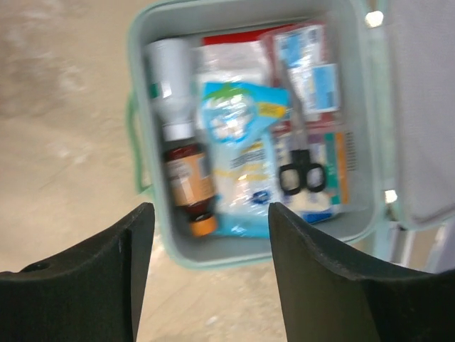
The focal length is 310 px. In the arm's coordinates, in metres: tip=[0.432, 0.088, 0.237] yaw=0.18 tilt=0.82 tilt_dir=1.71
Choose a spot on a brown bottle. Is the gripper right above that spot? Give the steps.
Brown bottle: pixel (190, 182)
Where the gripper would land: (205, 177)
Gap right in the picture ≈ -0.015 m
Gap up in the picture ≈ -0.004 m
Picture right, in the arm's axes = (cos(yaw), sin(yaw)) = (cos(0.18), sin(0.18)) = (0.984, 0.179)
Picture up, in the arm's axes = (-sin(yaw), cos(yaw)) = (-0.179, 0.984)
Move = gap right × picture right + gap up × picture up = -0.015 × (0.984, 0.179) + (-0.004) × (-0.179, 0.984) = (-0.014, -0.007) m
Goal = tip + move = (0.432, 0.088) + (-0.014, -0.007) = (0.418, 0.081) m
Distance to move = √((-0.014)² + (-0.007)²) = 0.016 m
Lined up (within 0.02 m)? 0.016 < 0.02, so yes
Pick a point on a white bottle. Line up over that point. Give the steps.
White bottle: pixel (168, 51)
Where the gripper would land: (205, 177)
Gap right in the picture ≈ -0.037 m
Gap up in the picture ≈ 0.126 m
Picture right, in the arm's axes = (cos(yaw), sin(yaw)) = (cos(0.18), sin(0.18)) = (0.984, 0.179)
Picture up, in the arm's axes = (-sin(yaw), cos(yaw)) = (-0.179, 0.984)
Move = gap right × picture right + gap up × picture up = -0.037 × (0.984, 0.179) + 0.126 × (-0.179, 0.984) = (-0.059, 0.117) m
Goal = tip + move = (0.432, 0.088) + (-0.059, 0.117) = (0.373, 0.205) m
Distance to move = √((-0.059)² + 0.117²) = 0.131 m
Lined up to begin with (within 0.02 m)? 0.131 ≥ 0.02, so no
